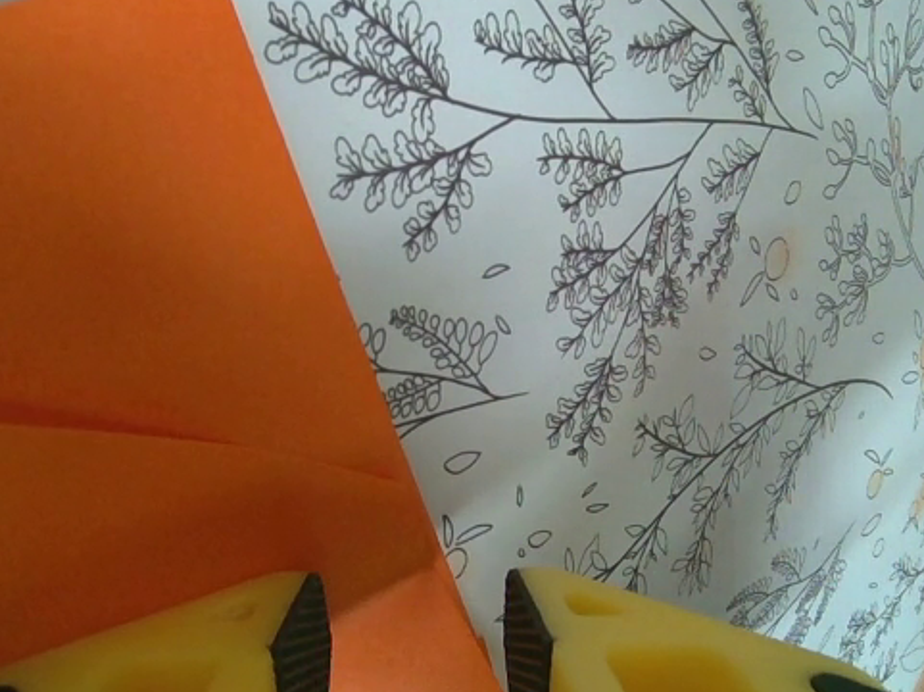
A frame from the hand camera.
Input: Where does the part-folded orange paper at x=66, y=345 sit relative to the end effector, in its frame, along all three axes? I need it in centimetres. Use signs: + is right and up and forward.
Output: [-3.3, 3.9, -0.7]
